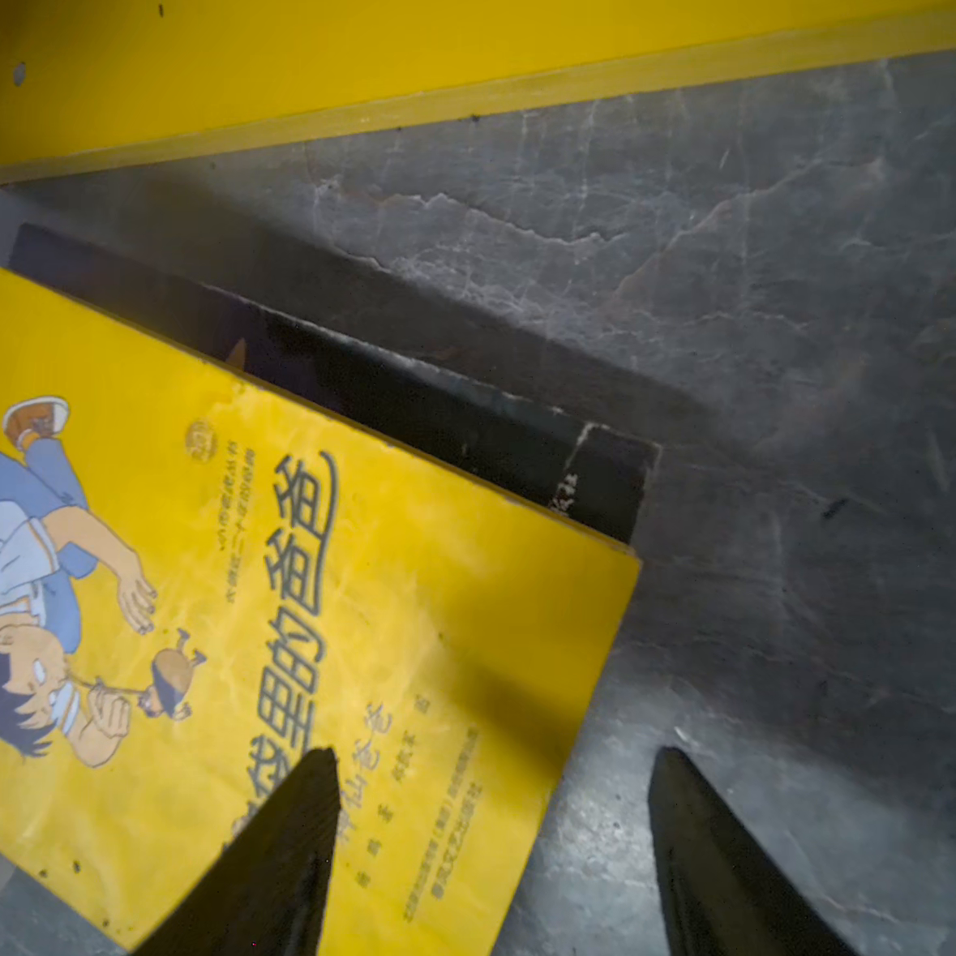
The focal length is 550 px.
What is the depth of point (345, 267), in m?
0.174
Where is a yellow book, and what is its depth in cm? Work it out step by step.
Position in the image: (161, 585)
Edge pixels: (74, 907), (293, 399)
Span in the image = √((293 − 74)² + (907 − 399)²) = 553 px
Physical span ≈ 14.4 cm
Depth = focal length × physical span / span in the image = 550 × 14.4 / 553 = 14.3 cm
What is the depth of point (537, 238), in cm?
14.8
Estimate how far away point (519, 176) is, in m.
0.150
